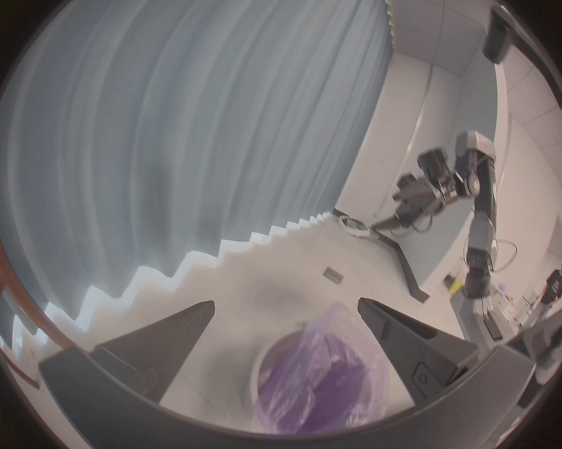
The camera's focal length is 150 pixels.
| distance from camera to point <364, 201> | 197 centimetres |
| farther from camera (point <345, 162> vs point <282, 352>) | Point <345, 162> |
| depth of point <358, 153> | 182 centimetres |
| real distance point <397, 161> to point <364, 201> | 71 centimetres |
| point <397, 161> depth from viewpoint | 163 centimetres |
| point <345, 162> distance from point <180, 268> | 171 centimetres |
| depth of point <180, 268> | 56 centimetres |
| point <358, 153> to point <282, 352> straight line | 223 centimetres |
